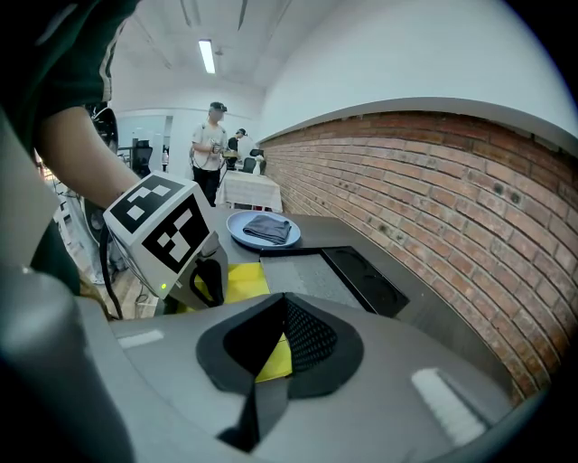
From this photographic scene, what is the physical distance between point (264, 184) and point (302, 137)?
0.682m

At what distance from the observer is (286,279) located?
0.230 meters

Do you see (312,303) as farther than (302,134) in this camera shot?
No

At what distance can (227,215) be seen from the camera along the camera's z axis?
52.1 centimetres

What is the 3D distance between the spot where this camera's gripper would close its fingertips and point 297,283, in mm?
131

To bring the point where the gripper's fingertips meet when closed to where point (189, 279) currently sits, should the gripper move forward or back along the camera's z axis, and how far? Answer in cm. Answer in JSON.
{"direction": "forward", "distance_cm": 3.4}

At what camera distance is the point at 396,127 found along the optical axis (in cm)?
48.7

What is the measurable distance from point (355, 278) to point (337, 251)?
8.6 cm

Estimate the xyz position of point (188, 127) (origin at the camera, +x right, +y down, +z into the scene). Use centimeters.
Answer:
(-238.6, -243.4, 241.9)

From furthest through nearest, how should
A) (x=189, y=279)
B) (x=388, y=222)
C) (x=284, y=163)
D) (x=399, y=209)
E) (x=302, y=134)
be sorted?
(x=284, y=163), (x=302, y=134), (x=388, y=222), (x=399, y=209), (x=189, y=279)

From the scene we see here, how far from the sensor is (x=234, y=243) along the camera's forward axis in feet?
1.243

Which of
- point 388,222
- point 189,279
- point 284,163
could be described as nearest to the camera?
point 189,279

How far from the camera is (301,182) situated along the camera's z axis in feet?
4.458

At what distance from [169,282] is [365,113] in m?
1.034

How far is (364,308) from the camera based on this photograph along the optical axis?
197mm

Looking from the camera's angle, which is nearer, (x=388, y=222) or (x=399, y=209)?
(x=399, y=209)

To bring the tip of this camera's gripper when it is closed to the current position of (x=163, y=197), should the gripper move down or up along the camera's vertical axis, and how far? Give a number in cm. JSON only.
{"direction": "up", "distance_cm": 7.5}

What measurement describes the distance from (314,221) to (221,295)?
602 mm

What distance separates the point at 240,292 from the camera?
0.246 meters

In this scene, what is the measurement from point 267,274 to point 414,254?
2.014ft

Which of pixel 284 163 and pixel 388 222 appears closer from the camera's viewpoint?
pixel 388 222

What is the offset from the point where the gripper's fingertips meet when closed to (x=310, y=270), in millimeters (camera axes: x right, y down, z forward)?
(52, 32, 158)

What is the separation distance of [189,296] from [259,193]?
1385 mm

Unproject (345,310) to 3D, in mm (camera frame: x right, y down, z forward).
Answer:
(35, 49, 72)

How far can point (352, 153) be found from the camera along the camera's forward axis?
76.8cm

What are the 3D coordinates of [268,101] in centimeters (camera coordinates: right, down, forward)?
(-42.7, -286.4, 244.2)

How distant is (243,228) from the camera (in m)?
0.441
